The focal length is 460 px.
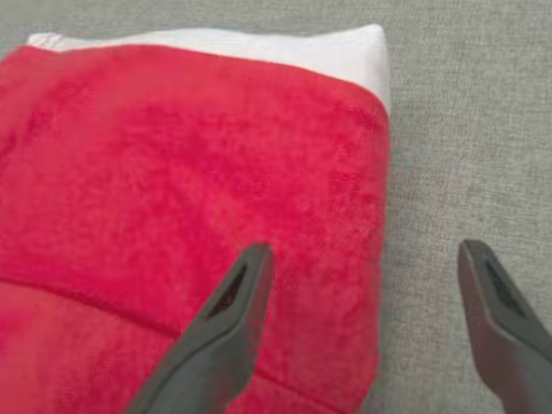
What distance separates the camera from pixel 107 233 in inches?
5.78

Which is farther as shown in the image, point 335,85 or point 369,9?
point 369,9

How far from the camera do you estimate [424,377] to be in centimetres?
12.1

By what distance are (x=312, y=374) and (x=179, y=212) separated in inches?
2.41

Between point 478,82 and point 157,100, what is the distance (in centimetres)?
10.8

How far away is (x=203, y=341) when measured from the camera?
80 millimetres

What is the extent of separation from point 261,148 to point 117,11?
17.4cm

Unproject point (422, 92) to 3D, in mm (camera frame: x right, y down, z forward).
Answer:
(53, -42, 163)

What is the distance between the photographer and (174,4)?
246 mm

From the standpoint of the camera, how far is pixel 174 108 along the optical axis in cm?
14.4

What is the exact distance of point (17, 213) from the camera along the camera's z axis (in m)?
0.158

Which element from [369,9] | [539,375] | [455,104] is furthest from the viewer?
[369,9]

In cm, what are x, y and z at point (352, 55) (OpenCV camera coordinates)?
(2.2, -4.3, 12.9)

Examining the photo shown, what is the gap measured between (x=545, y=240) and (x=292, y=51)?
92 mm

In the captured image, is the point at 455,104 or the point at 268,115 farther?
the point at 455,104

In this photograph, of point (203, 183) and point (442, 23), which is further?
point (442, 23)

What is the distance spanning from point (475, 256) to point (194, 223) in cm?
8.0

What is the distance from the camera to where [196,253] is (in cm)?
13.5

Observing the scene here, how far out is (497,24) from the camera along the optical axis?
0.166 m

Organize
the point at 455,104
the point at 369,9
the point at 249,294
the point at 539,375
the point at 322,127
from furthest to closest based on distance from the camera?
the point at 369,9
the point at 455,104
the point at 322,127
the point at 249,294
the point at 539,375

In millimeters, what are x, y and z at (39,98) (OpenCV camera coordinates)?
(-76, -36, 166)

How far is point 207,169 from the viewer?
0.139m
